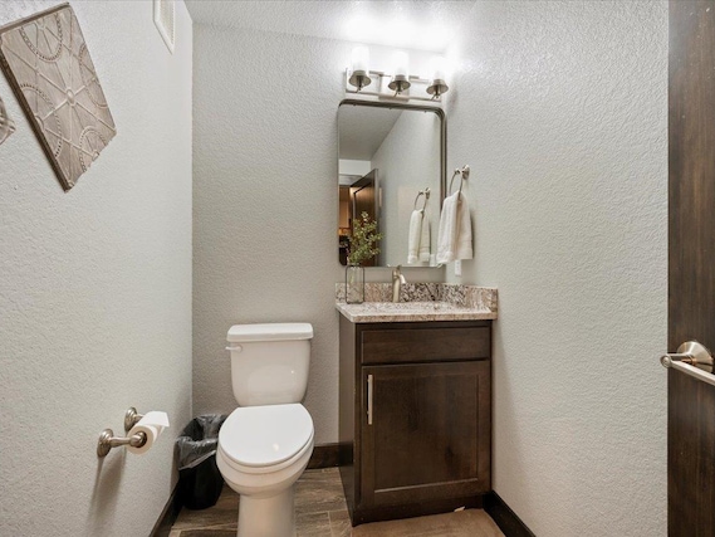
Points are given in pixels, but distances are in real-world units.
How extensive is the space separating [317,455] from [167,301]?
1205 millimetres

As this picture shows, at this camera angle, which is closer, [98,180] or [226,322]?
[98,180]

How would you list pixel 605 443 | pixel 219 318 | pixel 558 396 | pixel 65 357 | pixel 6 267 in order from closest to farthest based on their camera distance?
pixel 6 267, pixel 65 357, pixel 605 443, pixel 558 396, pixel 219 318

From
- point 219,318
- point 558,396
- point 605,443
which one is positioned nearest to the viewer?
point 605,443

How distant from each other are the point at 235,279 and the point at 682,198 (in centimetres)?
188

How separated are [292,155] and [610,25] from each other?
1.53 meters

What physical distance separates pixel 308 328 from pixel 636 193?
1468 mm

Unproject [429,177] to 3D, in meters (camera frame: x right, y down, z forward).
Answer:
(0.44, -0.55, 2.19)

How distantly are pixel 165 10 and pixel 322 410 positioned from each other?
207 cm

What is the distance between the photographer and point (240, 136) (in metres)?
2.03

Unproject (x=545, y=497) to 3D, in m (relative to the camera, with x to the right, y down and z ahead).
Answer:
(0.67, 0.82, 1.27)

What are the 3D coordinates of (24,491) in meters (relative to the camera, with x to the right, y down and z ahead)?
(-0.65, 0.43, 0.70)

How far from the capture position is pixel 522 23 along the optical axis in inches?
56.7

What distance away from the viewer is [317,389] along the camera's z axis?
2087 millimetres

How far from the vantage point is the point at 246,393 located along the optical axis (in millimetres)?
1800

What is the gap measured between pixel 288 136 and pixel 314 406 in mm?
1573

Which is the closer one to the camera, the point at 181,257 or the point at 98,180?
the point at 98,180

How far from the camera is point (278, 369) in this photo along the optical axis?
1.82 metres

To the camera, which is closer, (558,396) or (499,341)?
(558,396)

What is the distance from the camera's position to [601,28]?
1.05 metres

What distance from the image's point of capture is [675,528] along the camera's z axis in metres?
0.72

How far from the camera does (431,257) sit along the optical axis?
2178 mm

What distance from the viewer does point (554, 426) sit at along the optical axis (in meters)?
1.24
